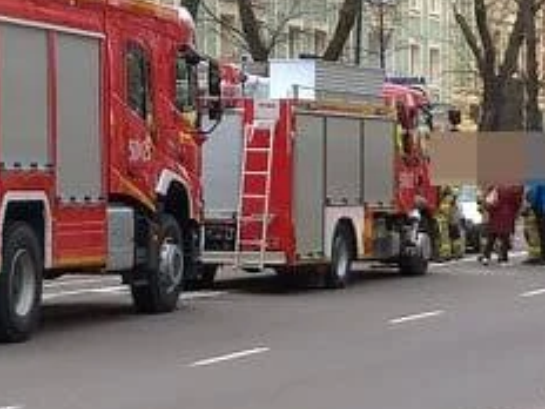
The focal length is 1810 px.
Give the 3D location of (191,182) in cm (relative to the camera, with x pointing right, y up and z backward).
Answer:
(-96, 26, -2138)

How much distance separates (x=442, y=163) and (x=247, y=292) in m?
7.01

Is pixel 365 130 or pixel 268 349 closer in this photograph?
pixel 268 349

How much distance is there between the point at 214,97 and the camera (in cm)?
2191

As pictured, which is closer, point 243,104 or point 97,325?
point 97,325

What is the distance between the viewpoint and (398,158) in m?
28.6

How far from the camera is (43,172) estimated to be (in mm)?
17485

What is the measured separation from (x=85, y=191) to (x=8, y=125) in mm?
1983

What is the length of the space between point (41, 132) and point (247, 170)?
723cm

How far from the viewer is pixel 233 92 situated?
24.8m

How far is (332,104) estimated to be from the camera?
25.9 metres

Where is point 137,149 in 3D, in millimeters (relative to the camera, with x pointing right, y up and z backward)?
(-1470, 601, -19725)

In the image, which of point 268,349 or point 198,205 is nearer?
point 268,349

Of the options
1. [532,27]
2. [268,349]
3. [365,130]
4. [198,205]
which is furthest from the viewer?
[532,27]

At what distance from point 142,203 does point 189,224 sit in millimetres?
1615

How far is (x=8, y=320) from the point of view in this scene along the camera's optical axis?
17.0 m

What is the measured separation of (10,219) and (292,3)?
47.3 meters

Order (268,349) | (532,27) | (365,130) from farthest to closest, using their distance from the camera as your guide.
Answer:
(532,27) → (365,130) → (268,349)

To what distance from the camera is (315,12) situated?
67.8 m

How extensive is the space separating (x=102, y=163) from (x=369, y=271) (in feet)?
42.3

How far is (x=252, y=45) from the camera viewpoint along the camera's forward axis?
38.2 meters

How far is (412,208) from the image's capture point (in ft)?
96.2

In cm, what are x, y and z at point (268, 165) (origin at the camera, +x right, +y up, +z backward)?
(-5, 52, -2429)
